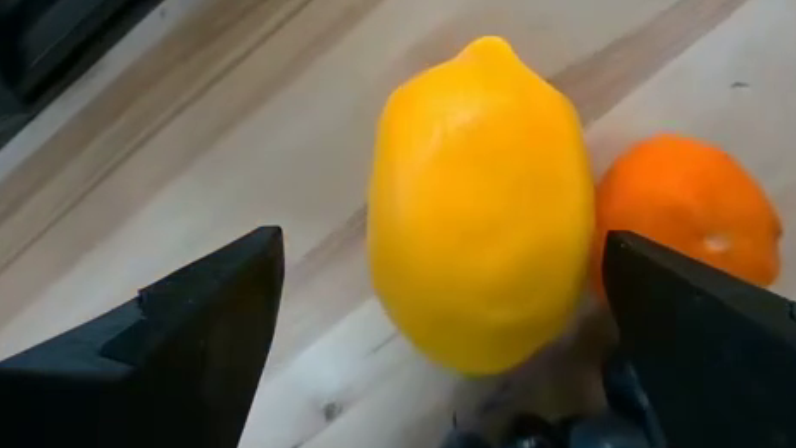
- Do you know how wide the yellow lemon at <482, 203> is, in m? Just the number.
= 0.045
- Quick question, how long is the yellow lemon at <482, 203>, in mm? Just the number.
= 69
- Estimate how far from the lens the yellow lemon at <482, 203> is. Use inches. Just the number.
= 4.1
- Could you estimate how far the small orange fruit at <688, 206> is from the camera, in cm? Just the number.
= 11.6
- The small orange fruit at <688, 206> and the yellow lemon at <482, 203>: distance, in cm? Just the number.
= 4.7
